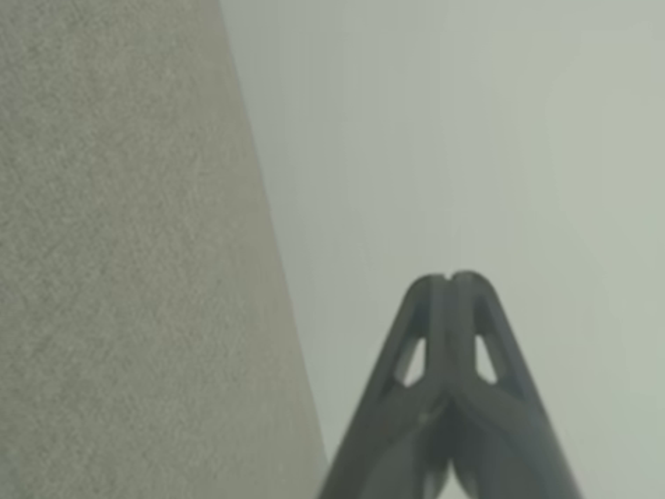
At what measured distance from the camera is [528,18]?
1.844ft

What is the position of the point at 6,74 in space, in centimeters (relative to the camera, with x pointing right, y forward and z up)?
(-9.1, 21.4, 5.0)

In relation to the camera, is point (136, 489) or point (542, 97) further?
point (542, 97)

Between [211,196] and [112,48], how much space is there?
93mm

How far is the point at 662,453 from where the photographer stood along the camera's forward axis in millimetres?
808

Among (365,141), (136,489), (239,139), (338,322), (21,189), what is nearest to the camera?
(21,189)

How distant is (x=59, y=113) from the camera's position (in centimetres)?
23.7

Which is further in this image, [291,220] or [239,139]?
[291,220]

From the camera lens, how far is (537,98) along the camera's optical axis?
0.600 metres

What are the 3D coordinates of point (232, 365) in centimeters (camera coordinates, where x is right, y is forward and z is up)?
(-4.8, 36.0, -5.8)

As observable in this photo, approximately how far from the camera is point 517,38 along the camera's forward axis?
0.573 meters

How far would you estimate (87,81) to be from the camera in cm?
25.1

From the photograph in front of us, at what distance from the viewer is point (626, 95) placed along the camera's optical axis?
1.897ft

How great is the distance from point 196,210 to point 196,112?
0.045 m

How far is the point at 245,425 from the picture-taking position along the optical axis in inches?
14.68

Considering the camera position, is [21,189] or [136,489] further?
[136,489]

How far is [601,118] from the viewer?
596 mm

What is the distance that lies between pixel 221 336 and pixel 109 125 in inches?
4.88

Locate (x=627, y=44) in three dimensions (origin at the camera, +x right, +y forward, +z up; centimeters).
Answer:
(25.3, 55.2, 18.0)

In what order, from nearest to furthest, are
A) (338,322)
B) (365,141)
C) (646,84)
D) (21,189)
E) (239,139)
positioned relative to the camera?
(21,189)
(239,139)
(646,84)
(365,141)
(338,322)

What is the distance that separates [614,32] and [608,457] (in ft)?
1.833

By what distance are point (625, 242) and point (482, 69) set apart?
237 mm

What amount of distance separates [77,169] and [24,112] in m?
0.028
